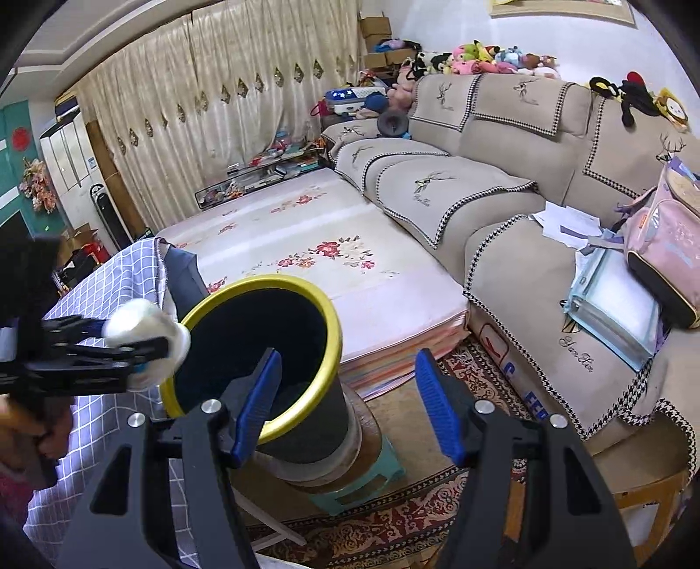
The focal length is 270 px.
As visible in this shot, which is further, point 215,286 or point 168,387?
point 215,286

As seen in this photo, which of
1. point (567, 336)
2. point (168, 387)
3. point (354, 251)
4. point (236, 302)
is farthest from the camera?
point (354, 251)

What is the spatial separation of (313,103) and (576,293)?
279.4cm

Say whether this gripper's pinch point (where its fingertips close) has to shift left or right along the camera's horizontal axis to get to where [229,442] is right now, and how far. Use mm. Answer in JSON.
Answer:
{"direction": "left", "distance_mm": 34}

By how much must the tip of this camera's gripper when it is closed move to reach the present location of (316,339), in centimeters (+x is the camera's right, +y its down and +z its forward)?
(-4.4, 3.4, 23.0)

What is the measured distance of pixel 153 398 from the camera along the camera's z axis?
0.243 meters

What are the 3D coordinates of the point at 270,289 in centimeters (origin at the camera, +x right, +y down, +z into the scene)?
(-10.6, 0.2, 36.3)

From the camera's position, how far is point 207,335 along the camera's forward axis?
34.9 centimetres

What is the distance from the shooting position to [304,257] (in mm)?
1266

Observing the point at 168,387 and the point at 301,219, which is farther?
the point at 301,219

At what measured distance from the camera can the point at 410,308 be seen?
0.903 m

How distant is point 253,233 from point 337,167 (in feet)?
2.724

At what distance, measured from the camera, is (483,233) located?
2.444 feet

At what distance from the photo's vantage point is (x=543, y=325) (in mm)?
517

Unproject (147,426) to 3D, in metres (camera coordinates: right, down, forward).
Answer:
(-0.059, 0.041, 0.055)

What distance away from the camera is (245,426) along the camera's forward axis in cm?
6.8

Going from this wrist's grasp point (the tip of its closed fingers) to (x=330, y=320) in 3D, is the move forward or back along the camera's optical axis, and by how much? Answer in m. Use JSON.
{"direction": "forward", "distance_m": 0.155}

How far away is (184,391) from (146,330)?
139 mm

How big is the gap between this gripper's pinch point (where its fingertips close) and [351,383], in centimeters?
78.0

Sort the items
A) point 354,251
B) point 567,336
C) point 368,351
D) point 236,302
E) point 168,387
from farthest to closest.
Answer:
point 354,251 → point 368,351 → point 567,336 → point 236,302 → point 168,387

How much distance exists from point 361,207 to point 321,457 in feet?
4.577

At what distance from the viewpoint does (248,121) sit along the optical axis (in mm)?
2212

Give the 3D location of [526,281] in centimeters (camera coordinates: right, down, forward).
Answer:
(45.8, -1.5, 57.7)

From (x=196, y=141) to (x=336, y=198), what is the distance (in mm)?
1761

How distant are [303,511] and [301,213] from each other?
156.8cm

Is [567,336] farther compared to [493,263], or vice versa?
[493,263]

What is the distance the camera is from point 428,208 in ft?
3.119
